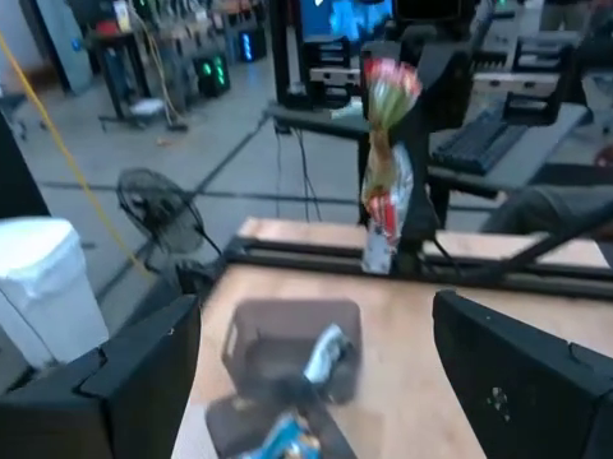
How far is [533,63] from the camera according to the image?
0.903 feet

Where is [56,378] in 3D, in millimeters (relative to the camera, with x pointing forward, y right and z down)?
(61, -39, 23)

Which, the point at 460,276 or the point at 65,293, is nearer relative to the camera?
the point at 460,276

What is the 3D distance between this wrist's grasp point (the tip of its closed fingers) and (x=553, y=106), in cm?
25.6

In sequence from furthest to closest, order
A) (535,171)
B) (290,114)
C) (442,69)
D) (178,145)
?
(178,145), (290,114), (535,171), (442,69)

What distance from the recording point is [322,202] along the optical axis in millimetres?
2811

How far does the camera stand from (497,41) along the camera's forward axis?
280 millimetres

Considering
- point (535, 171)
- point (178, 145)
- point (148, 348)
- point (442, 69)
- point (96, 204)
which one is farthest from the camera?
point (178, 145)

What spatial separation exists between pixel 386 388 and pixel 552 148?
2.743 feet

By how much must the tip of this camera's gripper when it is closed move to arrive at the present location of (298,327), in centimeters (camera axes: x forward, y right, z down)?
(57.8, -1.7, 14.2)

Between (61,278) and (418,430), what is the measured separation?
1418 mm

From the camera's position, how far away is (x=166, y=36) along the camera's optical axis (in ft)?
15.19

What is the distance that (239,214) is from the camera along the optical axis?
109.75 inches

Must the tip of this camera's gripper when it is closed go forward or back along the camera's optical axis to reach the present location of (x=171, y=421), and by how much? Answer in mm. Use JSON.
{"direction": "back", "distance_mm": 27}

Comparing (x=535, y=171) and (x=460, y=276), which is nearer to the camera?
(x=460, y=276)

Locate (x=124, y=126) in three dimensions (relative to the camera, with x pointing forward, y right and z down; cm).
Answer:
(464.4, -211.4, -119.2)

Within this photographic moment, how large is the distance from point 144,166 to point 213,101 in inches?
74.94

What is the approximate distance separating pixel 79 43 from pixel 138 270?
344.6cm

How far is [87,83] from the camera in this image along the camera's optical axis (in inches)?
208.64

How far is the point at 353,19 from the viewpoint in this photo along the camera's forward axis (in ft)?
4.09

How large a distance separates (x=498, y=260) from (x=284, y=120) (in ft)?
2.60

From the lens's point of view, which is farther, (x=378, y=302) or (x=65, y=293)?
(x=65, y=293)

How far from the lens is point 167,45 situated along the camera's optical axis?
15.505 feet

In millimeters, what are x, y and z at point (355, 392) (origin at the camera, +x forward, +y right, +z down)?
(608, 71, 238)

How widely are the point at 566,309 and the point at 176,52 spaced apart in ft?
16.78

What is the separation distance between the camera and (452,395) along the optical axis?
23.41 inches

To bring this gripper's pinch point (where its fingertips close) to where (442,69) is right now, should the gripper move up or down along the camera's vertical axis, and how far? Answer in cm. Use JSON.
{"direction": "up", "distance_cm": 12.3}
